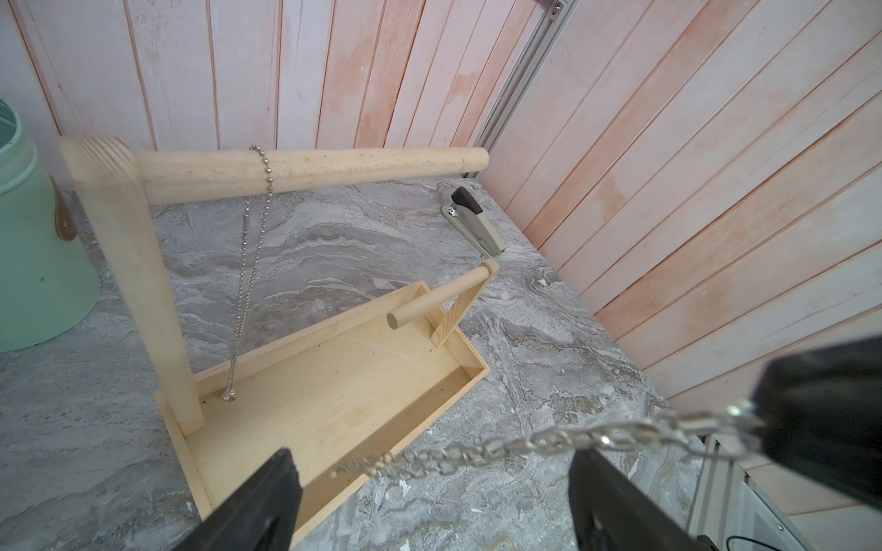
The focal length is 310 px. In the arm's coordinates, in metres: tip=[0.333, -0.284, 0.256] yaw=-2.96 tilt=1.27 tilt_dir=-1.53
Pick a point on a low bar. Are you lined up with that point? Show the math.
Low bar: at (439, 298)
Spot straight below the gripper: (318, 546)
Offset right in the image ≈ 0.046 m
Offset up in the image ≈ 0.149 m
Image right, in the arm's axes = (cos(yaw), sin(yaw)) = (cos(-2.96), sin(-2.96)) = (-0.984, -0.181)
Image up, in the arm's axes = (-sin(yaw), cos(yaw)) = (0.181, -0.984)
Move = offset right × image right + offset up × image up = 0.046 × (-0.984, -0.181) + 0.149 × (0.181, -0.984) = (-0.018, -0.155) m
New position = tip + move = (0.333, -0.284) + (-0.018, -0.155) = (0.315, -0.439) m
Distance to move = √((-0.018)² + (-0.155)²) = 0.156 m
Lined up (within 0.02 m)? 0.156 ≥ 0.02, so no
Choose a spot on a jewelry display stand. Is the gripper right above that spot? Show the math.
Jewelry display stand: at (333, 396)
Spot straight below the gripper: (318, 546)
Offset right in the image ≈ -0.014 m (measured in the arm's xy plane; from this camera angle, the point appears right of the landing spot)
Offset up in the image ≈ 0.116 m
Image right, in the arm's axes = (cos(yaw), sin(yaw)) = (cos(-2.96), sin(-2.96)) = (-0.984, -0.181)
Image up, in the arm's axes = (-sin(yaw), cos(yaw)) = (0.181, -0.984)
Move = offset right × image right + offset up × image up = -0.014 × (-0.984, -0.181) + 0.116 × (0.181, -0.984) = (0.035, -0.112) m
New position = tip + move = (0.333, -0.284) + (0.035, -0.112) = (0.368, -0.396) m
Distance to move = √(0.035² + (-0.112)²) = 0.117 m
Lined up (within 0.02 m)? 0.117 ≥ 0.02, so no
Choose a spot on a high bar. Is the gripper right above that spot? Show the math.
High bar: at (363, 167)
Spot straight below the gripper: (318, 546)
Offset right in the image ≈ -0.043 m (measured in the arm's xy plane; from this camera angle, the point appears right of the landing spot)
Offset up in the image ≈ 0.129 m
Image right, in the arm's axes = (cos(yaw), sin(yaw)) = (cos(-2.96), sin(-2.96)) = (-0.984, -0.181)
Image up, in the arm's axes = (-sin(yaw), cos(yaw)) = (0.181, -0.984)
Move = offset right × image right + offset up × image up = -0.043 × (-0.984, -0.181) + 0.129 × (0.181, -0.984) = (0.066, -0.119) m
New position = tip + move = (0.333, -0.284) + (0.066, -0.119) = (0.399, -0.403) m
Distance to move = √(0.066² + (-0.119)²) = 0.136 m
Lined up (within 0.02 m)? 0.136 ≥ 0.02, so no
